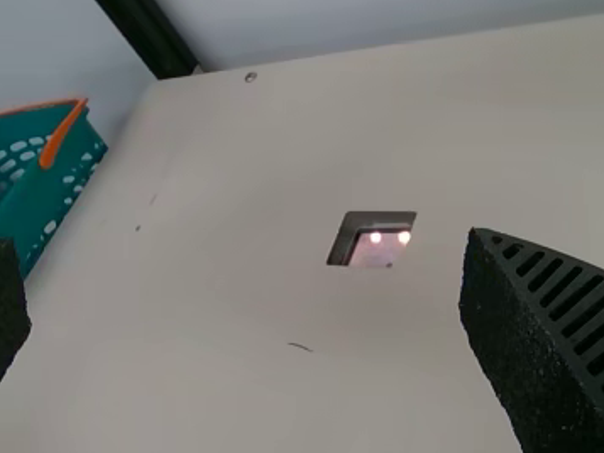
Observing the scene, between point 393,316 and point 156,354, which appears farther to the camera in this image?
point 156,354

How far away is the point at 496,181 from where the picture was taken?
0.480 meters

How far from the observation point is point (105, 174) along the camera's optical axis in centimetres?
75.0

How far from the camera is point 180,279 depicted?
578 millimetres

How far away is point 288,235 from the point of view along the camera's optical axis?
54.8cm

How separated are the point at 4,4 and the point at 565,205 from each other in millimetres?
790

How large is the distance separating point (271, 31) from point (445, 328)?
45.0 cm

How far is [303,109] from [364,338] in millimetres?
272

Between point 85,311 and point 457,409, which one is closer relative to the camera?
point 457,409

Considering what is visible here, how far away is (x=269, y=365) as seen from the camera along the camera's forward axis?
0.474 metres

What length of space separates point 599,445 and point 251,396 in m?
0.408

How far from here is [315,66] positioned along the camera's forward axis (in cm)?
67.8

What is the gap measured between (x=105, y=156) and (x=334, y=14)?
0.306m

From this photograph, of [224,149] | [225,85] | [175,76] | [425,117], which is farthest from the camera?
[175,76]

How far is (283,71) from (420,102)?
0.186m

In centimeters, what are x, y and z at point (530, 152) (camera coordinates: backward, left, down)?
(-48.1, -16.3, -5.2)

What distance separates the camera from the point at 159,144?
731mm

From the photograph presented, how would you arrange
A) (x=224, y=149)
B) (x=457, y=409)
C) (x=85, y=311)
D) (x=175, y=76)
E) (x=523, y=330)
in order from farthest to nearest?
(x=175, y=76), (x=224, y=149), (x=85, y=311), (x=457, y=409), (x=523, y=330)

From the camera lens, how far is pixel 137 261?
0.624 metres

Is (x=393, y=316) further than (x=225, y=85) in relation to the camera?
No

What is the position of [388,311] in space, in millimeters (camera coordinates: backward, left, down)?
(-455, -59, 59)

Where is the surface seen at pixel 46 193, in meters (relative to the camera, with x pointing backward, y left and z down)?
(-0.720, 0.279, -0.036)

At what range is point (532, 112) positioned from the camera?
0.503 m
